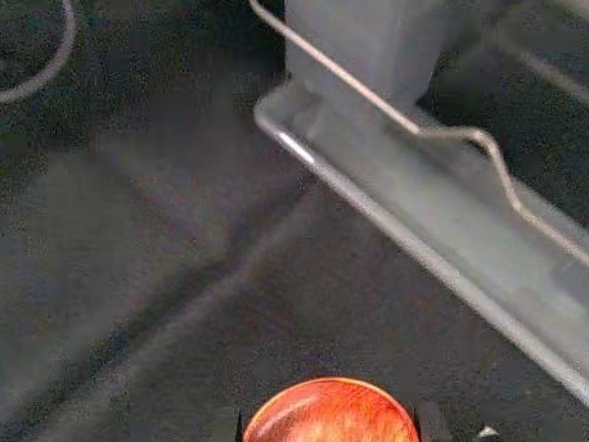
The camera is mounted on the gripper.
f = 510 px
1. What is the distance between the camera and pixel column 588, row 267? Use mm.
around 182 millimetres
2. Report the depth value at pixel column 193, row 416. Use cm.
around 22.3 centimetres
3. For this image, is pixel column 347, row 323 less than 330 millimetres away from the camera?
yes
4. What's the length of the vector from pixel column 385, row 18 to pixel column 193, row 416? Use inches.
around 7.1 inches
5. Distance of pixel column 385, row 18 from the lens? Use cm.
around 17.4 centimetres
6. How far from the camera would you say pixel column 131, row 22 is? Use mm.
around 324 millimetres
